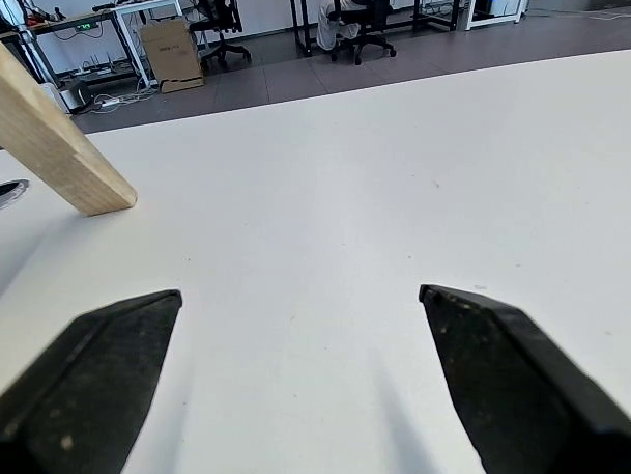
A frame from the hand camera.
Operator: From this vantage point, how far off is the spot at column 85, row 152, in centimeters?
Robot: The spot at column 85, row 152 sits about 21.1 cm away.
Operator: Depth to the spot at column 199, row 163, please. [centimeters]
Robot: Close to 28.7 cm.
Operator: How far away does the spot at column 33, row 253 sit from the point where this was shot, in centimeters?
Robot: Approximately 22.0 cm.
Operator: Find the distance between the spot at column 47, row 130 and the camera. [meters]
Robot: 0.188 m, roughly.
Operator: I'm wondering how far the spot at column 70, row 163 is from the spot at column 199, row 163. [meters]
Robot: Roughly 0.099 m in a straight line.
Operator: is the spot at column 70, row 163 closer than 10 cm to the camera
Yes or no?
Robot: no
